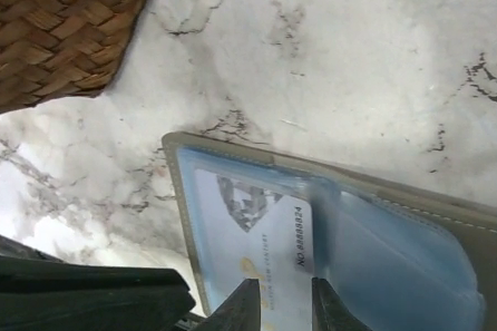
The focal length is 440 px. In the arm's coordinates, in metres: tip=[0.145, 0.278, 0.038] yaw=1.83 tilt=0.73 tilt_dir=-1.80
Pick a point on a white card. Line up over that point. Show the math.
White card: at (256, 227)
Spot straight below the gripper: (309, 268)
Gap right in the picture: about -0.023 m
Gap up in the picture: about 0.009 m
Picture right, in the arm's axes = (cos(yaw), sin(yaw)) = (cos(1.83), sin(1.83)) = (-0.256, 0.967)
Picture up, in the arm's axes = (-sin(yaw), cos(yaw)) = (-0.967, -0.256)
Move = gap right * picture right + gap up * picture up = -0.023 * (-0.256, 0.967) + 0.009 * (-0.967, -0.256) = (-0.003, -0.025) m
Goal = tip + move = (0.145, 0.278) + (-0.003, -0.025) = (0.142, 0.253) m
Length of the move = sqrt((-0.003)^2 + (-0.025)^2) = 0.025 m
Lined up to begin with (within 0.02 m)? 0.025 >= 0.02, so no
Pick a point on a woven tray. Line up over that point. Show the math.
Woven tray: at (38, 29)
Spot straight below the gripper: (309, 268)
Gap right in the picture: about -0.082 m
Gap up in the picture: about 0.079 m
Picture right, in the arm's axes = (cos(yaw), sin(yaw)) = (cos(1.83), sin(1.83)) = (-0.256, 0.967)
Picture up, in the arm's axes = (-sin(yaw), cos(yaw)) = (-0.967, -0.256)
Move = gap right * picture right + gap up * picture up = -0.082 * (-0.256, 0.967) + 0.079 * (-0.967, -0.256) = (-0.055, -0.100) m
Goal = tip + move = (0.145, 0.278) + (-0.055, -0.100) = (0.090, 0.178) m
Length of the move = sqrt((-0.055)^2 + (-0.100)^2) = 0.114 m
Lined up to begin with (within 0.02 m)? 0.114 >= 0.02, so no
